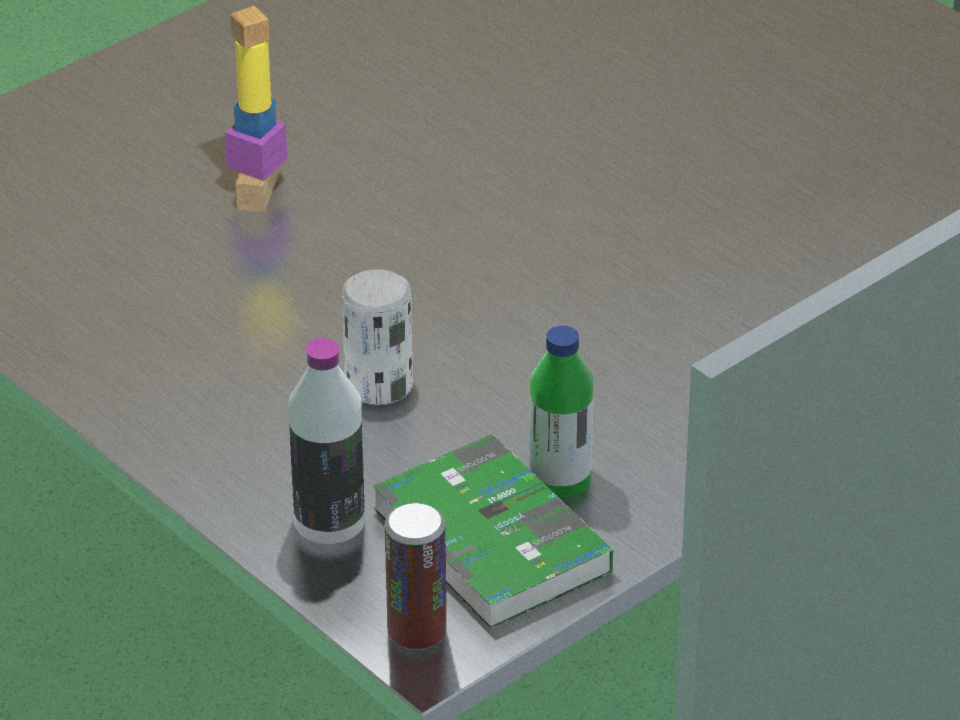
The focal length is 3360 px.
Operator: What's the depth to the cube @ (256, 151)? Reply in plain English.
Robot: It's roughly 3.47 m from the lens.
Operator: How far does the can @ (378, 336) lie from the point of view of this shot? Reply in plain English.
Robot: Its depth is about 3.20 m.
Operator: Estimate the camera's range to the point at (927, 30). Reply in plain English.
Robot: Looks like 3.77 m.
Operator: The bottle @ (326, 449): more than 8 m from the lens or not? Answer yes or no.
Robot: No
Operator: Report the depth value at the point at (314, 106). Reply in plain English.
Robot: The camera is 3.65 m from the point at (314, 106).
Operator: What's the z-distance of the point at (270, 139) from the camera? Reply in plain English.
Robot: 3.47 m from the camera.
